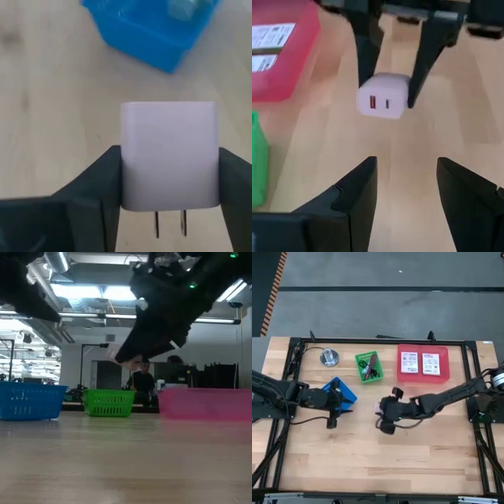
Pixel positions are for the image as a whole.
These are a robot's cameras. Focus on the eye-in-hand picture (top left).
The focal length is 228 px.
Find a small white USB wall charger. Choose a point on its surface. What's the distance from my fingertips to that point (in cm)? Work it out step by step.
Where the fingertips would meet: pixel (174, 163), depth ~ 10.9 cm
Small white USB wall charger: pixel (169, 155), depth ~ 9.1 cm
Ahead = object depth - fingertip depth = 9.1 - 10.9 = -1.8 cm
Right of the fingertips ~ -0.4 cm
Down from the fingertips ~ -0.6 cm
Straight-line distance = sqrt(ahead**2 + right**2 + down**2) = sqrt((-1.8)**2 + (-0.4)**2 + (-0.6)**2) = 1.9 cm
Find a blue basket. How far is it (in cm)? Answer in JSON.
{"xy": [148, 31], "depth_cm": 19.6}
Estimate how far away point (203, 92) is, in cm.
24.0
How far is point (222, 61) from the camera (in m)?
0.261
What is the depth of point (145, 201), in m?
0.089
